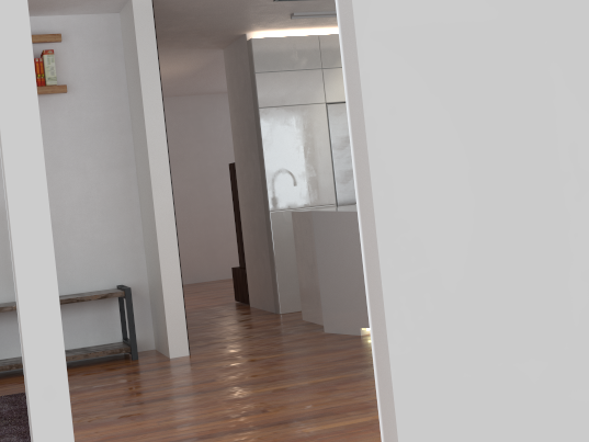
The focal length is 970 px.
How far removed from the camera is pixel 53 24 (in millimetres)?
7005

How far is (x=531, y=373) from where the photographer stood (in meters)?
2.53

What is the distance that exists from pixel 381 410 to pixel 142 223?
492 centimetres

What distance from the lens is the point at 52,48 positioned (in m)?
7.00

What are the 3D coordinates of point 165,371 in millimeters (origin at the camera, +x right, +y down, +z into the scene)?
(-825, 956, 6209)

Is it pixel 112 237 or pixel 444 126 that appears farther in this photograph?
pixel 112 237

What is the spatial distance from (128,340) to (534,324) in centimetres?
487

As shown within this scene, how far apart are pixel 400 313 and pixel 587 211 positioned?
602mm

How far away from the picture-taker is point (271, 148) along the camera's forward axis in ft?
28.1

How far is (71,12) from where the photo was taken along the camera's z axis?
6966 mm

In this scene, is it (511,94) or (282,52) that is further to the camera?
(282,52)

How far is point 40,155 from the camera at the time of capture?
213cm

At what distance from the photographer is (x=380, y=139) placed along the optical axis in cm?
240

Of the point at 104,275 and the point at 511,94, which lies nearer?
the point at 511,94

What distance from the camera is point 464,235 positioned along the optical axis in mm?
2470

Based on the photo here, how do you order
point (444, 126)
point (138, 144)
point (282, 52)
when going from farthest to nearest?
point (282, 52)
point (138, 144)
point (444, 126)

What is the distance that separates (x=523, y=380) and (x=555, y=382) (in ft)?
0.31

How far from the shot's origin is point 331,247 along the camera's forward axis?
23.0 ft

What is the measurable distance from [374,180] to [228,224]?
1084cm

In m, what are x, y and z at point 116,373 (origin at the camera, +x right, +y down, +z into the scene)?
(-1.15, 0.99, 6.32)

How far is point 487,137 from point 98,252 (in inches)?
197

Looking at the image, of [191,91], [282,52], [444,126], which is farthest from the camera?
[191,91]

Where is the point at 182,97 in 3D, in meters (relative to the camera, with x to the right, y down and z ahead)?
(-1.50, -1.66, 12.99)
